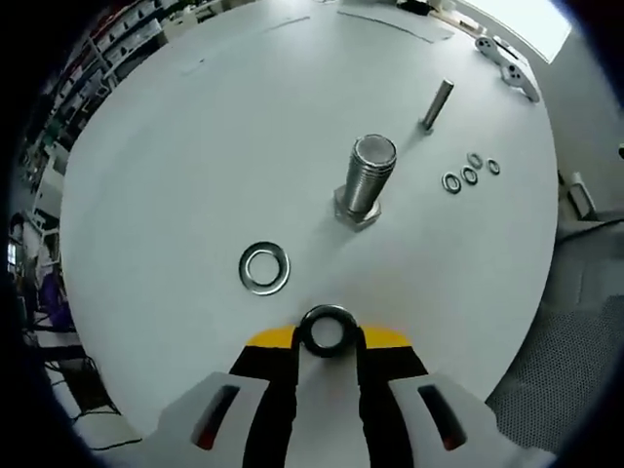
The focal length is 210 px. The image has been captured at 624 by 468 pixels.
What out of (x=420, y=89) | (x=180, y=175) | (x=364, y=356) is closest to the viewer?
(x=364, y=356)

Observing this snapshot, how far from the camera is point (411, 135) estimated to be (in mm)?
157

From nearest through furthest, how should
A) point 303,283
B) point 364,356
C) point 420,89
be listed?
point 364,356, point 303,283, point 420,89

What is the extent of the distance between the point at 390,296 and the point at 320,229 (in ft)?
0.214

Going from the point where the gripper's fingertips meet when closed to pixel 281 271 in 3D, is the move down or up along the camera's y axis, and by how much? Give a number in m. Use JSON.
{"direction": "up", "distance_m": 0.028}

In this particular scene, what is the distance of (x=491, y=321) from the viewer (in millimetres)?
120

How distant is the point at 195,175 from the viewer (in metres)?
0.152

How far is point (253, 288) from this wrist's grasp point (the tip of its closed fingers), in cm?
4.8

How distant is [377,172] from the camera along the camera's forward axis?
80 millimetres

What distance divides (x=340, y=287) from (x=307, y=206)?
0.195 ft

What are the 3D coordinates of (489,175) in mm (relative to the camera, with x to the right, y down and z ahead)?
(164, -62, 149)

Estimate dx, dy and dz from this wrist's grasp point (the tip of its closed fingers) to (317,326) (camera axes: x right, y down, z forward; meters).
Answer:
(-0.002, 0.007, 0.001)

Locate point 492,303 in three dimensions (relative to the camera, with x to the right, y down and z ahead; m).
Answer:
(0.141, 0.055, 0.123)

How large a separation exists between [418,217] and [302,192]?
0.283 feet

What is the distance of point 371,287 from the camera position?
0.130m

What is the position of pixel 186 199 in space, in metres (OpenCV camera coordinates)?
(-0.118, -0.033, 0.147)

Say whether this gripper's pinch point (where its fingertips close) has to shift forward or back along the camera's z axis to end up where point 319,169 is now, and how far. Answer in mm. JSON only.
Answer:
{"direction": "forward", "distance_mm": 25}

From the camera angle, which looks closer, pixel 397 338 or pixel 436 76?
pixel 397 338

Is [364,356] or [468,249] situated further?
[468,249]

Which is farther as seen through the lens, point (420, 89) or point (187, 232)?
point (420, 89)

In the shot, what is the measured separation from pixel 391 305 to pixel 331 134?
0.140 meters

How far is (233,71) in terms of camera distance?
0.625ft

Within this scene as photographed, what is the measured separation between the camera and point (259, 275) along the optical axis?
0.132 meters

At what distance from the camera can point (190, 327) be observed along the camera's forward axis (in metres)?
0.124

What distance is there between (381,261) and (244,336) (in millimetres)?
108

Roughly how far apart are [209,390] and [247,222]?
114 millimetres

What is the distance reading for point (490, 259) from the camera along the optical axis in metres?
0.131
